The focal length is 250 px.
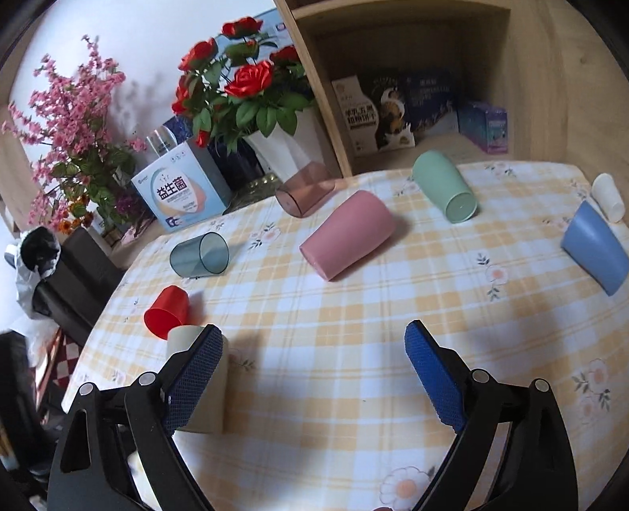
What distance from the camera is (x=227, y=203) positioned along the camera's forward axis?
66.3 cm

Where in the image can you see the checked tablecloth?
(355, 316)

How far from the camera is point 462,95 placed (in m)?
0.508

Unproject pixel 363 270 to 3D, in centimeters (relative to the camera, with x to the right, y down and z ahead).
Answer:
(5.9, 1.8, 29.6)

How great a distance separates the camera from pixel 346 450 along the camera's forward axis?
15.2 cm

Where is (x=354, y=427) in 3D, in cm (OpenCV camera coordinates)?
(3.3, 14.2, 16.6)

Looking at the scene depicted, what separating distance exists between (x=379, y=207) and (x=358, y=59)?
58.7 centimetres

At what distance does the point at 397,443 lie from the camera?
0.143 m

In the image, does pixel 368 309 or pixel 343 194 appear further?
pixel 343 194

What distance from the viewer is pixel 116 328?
1.283ft

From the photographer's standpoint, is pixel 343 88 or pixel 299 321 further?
pixel 343 88

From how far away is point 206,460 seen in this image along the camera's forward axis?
16.6 cm

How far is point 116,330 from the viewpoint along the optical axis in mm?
388

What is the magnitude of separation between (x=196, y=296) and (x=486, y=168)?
1.905 ft

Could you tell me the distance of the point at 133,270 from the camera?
1.871 feet

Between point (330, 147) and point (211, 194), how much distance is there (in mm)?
360

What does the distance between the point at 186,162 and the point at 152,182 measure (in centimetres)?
15.8

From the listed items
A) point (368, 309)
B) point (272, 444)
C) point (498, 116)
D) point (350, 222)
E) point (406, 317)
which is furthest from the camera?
point (498, 116)
